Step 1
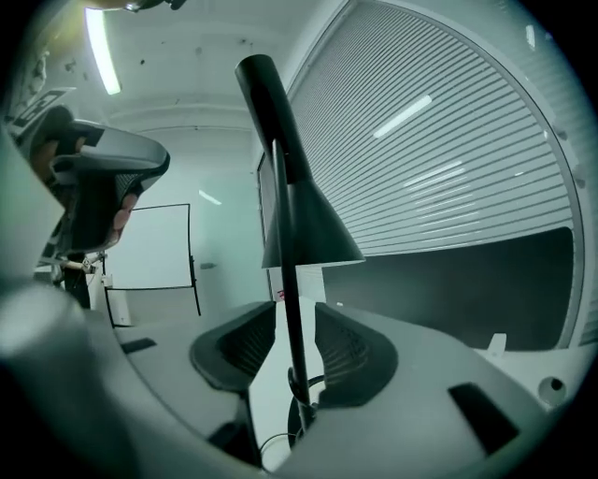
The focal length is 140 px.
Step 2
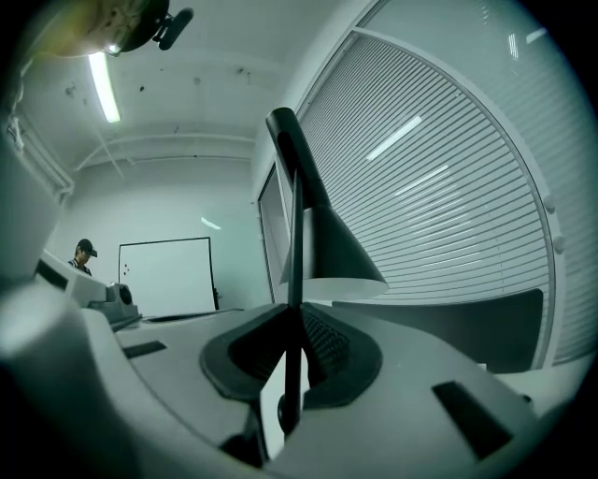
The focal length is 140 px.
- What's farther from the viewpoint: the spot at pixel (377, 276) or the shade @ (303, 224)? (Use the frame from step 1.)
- As for the spot at pixel (377, 276) and the shade @ (303, 224), the farther away is the spot at pixel (377, 276).
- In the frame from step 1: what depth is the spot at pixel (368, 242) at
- The estimated depth of the spot at pixel (368, 242) from the camera is 47.8 cm.
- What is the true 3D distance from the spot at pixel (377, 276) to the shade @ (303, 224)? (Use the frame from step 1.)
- The shade @ (303, 224) lies at a distance from the spot at pixel (377, 276) of about 41.1 cm.
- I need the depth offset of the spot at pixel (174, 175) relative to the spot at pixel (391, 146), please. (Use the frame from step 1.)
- Seen from the camera, the spot at pixel (174, 175) lies further off than the spot at pixel (391, 146) by about 121.0 cm.
